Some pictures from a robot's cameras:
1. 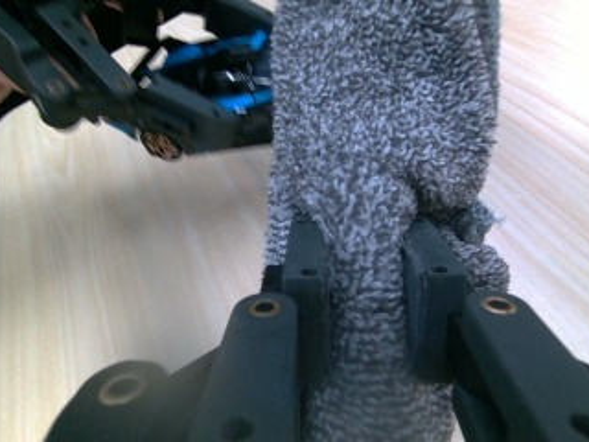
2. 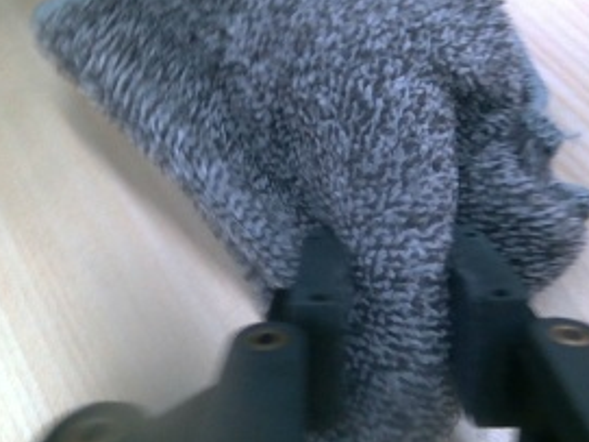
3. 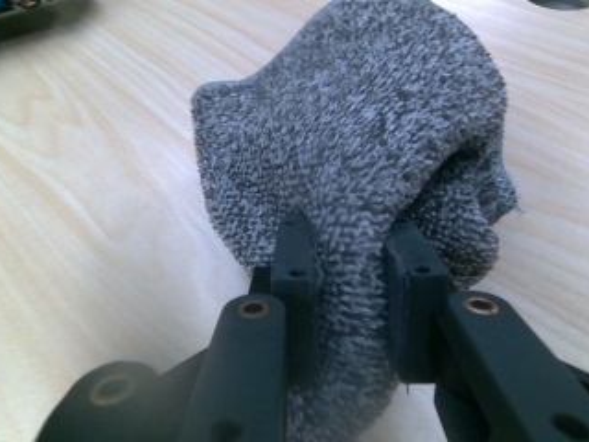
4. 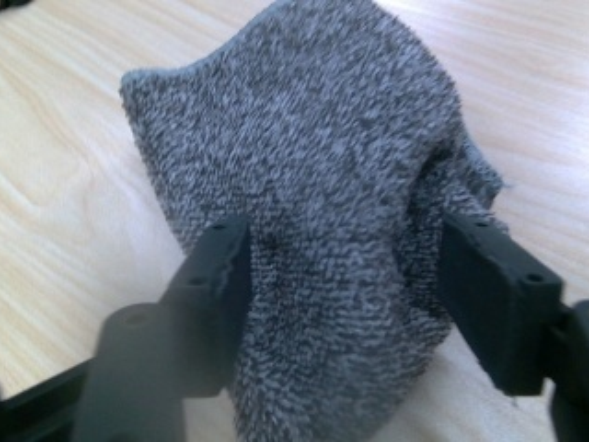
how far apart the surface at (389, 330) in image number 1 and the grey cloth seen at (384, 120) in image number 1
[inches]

It's about 1.9 inches.

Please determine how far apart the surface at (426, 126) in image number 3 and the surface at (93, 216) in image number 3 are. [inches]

~6.5 inches

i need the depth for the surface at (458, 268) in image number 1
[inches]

About 2.9 inches from the camera.

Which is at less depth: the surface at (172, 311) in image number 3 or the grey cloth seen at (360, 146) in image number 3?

The grey cloth seen at (360, 146) in image number 3, by the look of it.

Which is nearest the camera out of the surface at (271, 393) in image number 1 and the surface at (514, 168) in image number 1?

The closer one is the surface at (271, 393) in image number 1.

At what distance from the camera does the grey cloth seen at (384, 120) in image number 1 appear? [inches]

The grey cloth seen at (384, 120) in image number 1 sits about 3.7 inches away.

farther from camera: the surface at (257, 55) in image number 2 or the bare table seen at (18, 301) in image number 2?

The bare table seen at (18, 301) in image number 2 is deeper.

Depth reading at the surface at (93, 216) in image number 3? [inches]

Roughly 7.5 inches.

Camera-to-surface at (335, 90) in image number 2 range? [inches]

It's about 3.8 inches away.

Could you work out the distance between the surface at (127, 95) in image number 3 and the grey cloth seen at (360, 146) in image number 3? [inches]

That's roughly 7.7 inches.

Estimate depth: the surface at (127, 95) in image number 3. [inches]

9.3 inches from the camera.

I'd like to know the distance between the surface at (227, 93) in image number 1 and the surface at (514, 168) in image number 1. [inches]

roughly 6.0 inches

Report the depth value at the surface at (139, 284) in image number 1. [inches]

Estimated at 9.9 inches.

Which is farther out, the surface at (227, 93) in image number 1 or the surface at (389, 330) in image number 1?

the surface at (227, 93) in image number 1

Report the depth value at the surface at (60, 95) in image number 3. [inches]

It's about 9.7 inches away.

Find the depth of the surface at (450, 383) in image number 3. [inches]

2.7 inches.

